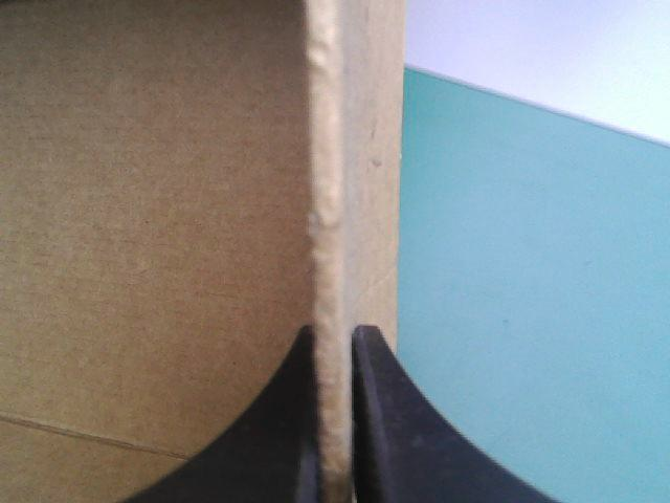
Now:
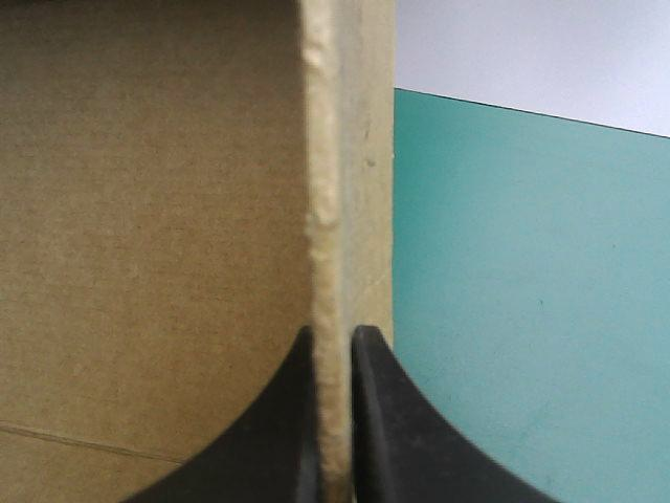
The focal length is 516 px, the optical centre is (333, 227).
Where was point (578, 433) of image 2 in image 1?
[531, 466]
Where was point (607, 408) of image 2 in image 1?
[564, 439]
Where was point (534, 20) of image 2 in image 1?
out of view
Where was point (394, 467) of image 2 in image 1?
on the gripper
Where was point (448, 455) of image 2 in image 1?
on the gripper
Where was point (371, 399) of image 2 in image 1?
on the gripper
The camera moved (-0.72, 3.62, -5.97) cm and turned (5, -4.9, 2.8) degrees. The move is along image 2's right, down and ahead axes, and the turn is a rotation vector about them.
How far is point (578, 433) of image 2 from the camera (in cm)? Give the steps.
Match in image 1: (531, 466)
Lens distortion: small
Without the rotation = (531, 466) rotated by (-5, 4.9, -2.8) degrees = (608, 522)
Shift in y = 522 - 433 = 89 px
Pixels from centre = 522 - 227 = 295 px
Depth = (focal length · move down - pixels from centre · move ahead) / shift = (516 · 3.62 - 295 · (-5.97)) / 89 = (1867.92 - (-1761.15)) / 89 = 3629.07 / 89 = 40.8 cm
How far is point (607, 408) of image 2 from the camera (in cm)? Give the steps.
Match in image 1: (564, 439)
Lens distortion: small
Without the rotation = (564, 439) rotated by (-5, 4.9, -2.8) degrees = (643, 491)
Shift in y = 491 - 408 = 83 px
Pixels from centre = 491 - 227 = 264 px
Depth = (focal length · move down - pixels from centre · move ahead) / shift = (516 · 3.62 - 264 · (-5.97)) / 83 = (1867.92 - (-1576.08)) / 83 = 3444 / 83 = 41.5 cm
